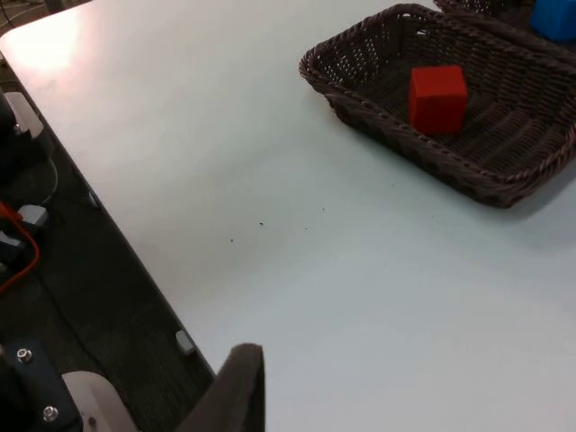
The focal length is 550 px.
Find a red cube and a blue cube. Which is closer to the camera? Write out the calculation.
Red cube: pixel (438, 90), depth: about 54.7 cm
Blue cube: pixel (553, 20), depth: about 65.6 cm
Depths: 54.7 < 65.6
Closer to the camera: red cube
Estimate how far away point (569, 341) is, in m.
0.426
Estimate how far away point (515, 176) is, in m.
0.459
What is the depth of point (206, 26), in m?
0.801
